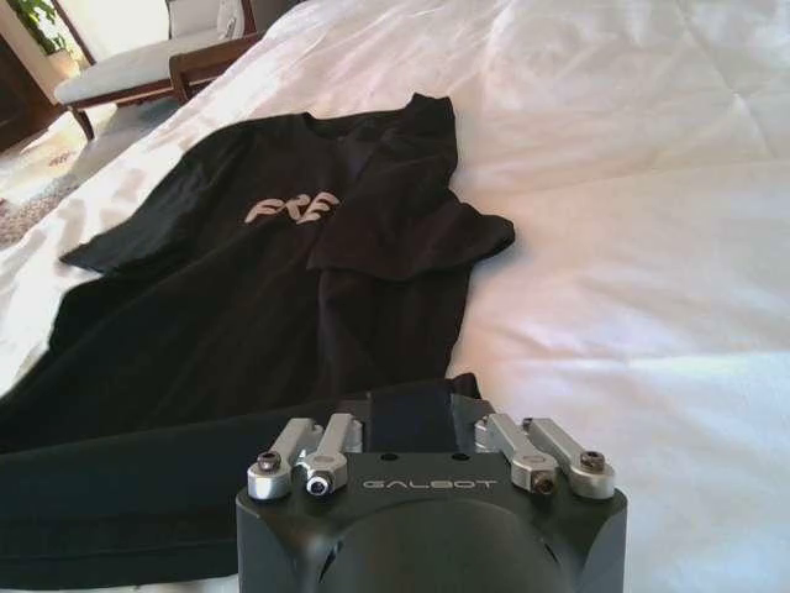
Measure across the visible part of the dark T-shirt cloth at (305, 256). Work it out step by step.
Actual size ~ 38.7 cm
Opposite edges: (64, 300), (507, 221)
Apparent size = sqrt((507 - 64)**2 + (300 - 221)**2) = 450 px
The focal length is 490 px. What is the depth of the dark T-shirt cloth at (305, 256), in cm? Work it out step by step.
Depth = focal length * actual size / apparent size = 490 * 38.7 / 450 = 42.1 cm
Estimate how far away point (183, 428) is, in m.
0.280
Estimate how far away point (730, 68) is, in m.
0.508
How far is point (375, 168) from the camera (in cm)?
49.1
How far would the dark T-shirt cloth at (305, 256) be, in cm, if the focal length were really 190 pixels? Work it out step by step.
Depth = focal length * actual size / apparent size = 190 * 38.7 / 450 = 16.3 cm
